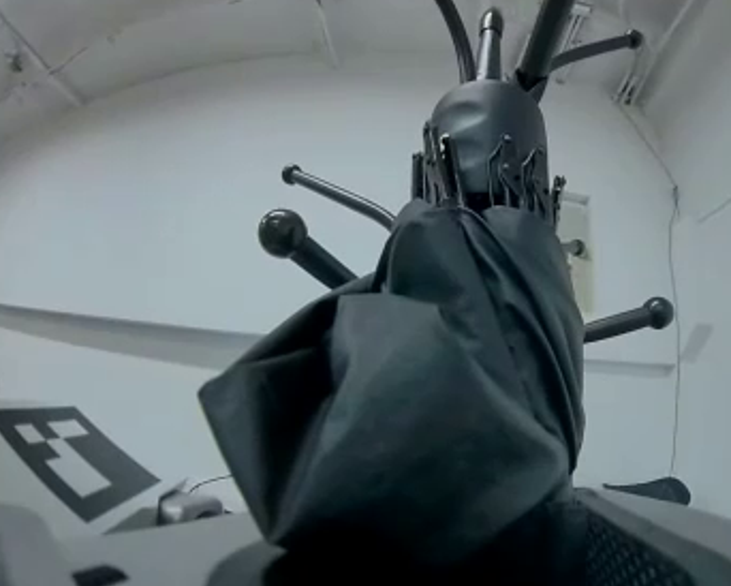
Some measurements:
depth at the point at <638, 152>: 1.17 m.
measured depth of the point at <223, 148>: 1.64 m.
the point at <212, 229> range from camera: 1.48 m.
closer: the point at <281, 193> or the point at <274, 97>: The point at <281, 193>.
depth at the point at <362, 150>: 1.45 m.
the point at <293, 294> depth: 1.30 m.
